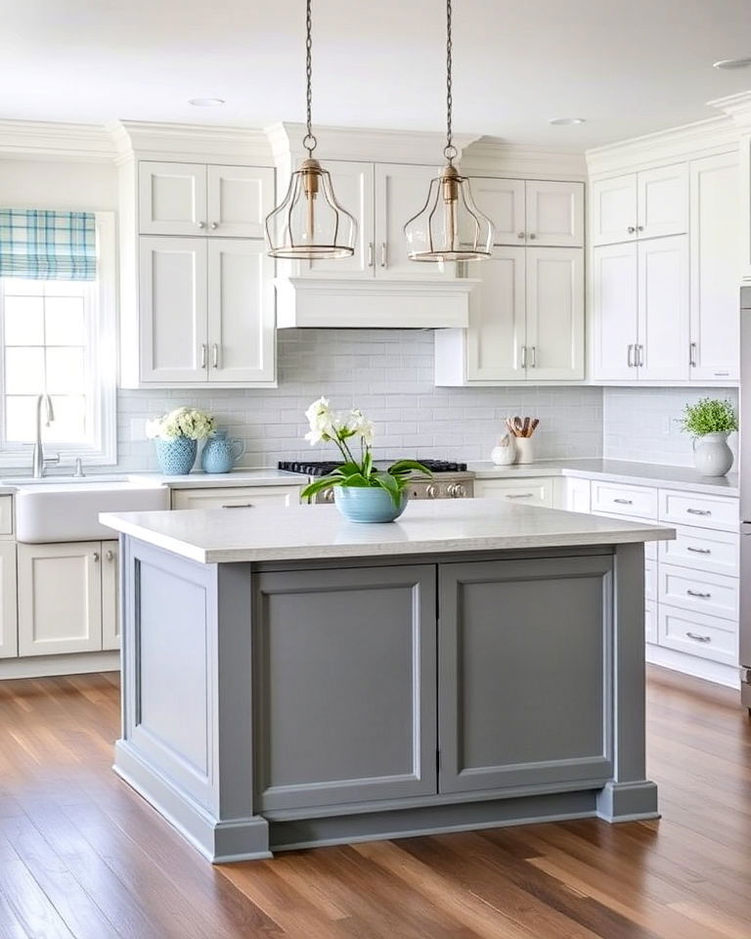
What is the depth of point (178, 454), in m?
6.695
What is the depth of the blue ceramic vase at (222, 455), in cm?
679.3
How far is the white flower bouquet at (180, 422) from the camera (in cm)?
664.8
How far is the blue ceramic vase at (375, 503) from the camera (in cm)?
428.1
